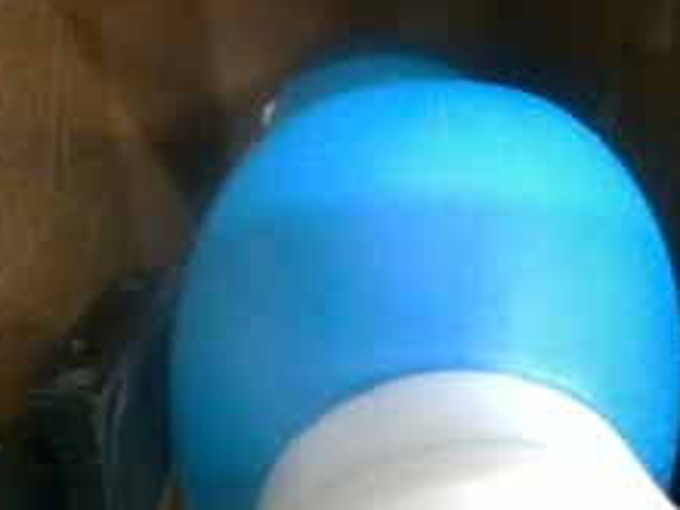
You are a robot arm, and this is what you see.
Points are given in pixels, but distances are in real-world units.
How distant is the spot at 66,159 from the spot at 425,10?
Answer: 13.7 cm
How distant is the spot at 483,41 from the spot at 298,409?
Answer: 16.7 cm
How distant is the spot at 446,44 from the spot at 656,199?
Answer: 11.0 cm
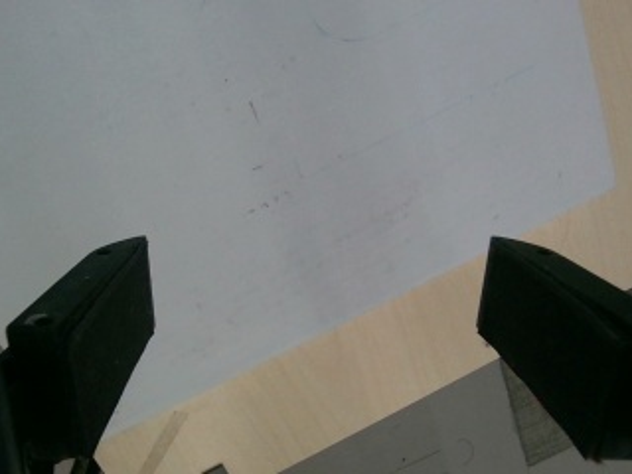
How distant is the spot at 2,180 from the spot at 526,36?
Answer: 39.3 cm
How distant is the spot at 394,378 from the spot at 232,127?
Answer: 26.2 cm
How distant is the spot at 324,95 from the spot at 445,380?
Answer: 27.9 cm
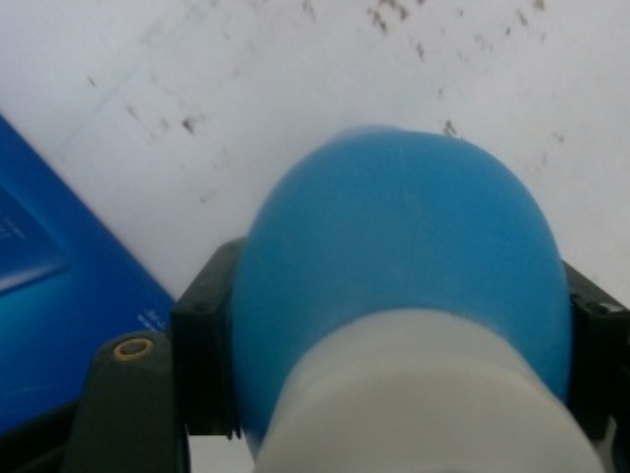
How distant is the spot at 290,121 from the spot at 75,219?
Answer: 13.0 cm
How distant is the spot at 182,162 from the spot at 223,373?
Answer: 19.2 cm
How distant is the spot at 607,308 from the spot at 416,217?
Answer: 3.9 cm
